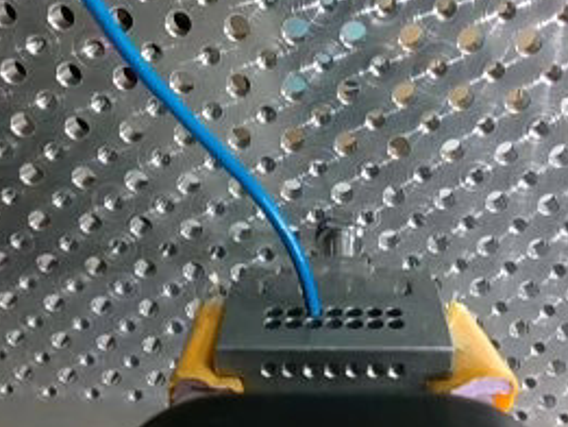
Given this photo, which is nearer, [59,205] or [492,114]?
[492,114]

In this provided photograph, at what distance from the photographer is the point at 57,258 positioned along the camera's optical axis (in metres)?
0.279

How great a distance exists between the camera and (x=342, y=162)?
0.249 metres

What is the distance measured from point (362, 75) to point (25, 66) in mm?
120

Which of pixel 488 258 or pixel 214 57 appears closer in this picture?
pixel 214 57

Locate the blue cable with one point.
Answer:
(188, 123)

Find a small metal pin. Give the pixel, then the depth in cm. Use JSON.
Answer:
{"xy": [331, 238], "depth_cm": 25.7}

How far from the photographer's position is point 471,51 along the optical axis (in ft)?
0.743

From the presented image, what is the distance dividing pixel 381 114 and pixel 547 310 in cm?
11.4

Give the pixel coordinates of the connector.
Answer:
(334, 332)

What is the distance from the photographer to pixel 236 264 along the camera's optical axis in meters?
0.274

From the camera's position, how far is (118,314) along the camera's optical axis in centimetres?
29.0

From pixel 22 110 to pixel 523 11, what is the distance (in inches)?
7.15

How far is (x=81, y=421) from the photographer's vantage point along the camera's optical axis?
1.054 ft

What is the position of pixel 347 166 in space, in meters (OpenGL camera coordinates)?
(0.024, 0.018, -0.250)

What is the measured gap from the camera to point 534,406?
297 millimetres

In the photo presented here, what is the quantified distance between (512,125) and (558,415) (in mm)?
147

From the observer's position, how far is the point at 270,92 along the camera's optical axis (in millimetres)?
239

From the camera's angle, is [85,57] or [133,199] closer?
[85,57]

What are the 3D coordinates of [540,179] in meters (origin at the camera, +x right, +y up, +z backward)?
(0.098, 0.013, -0.246)
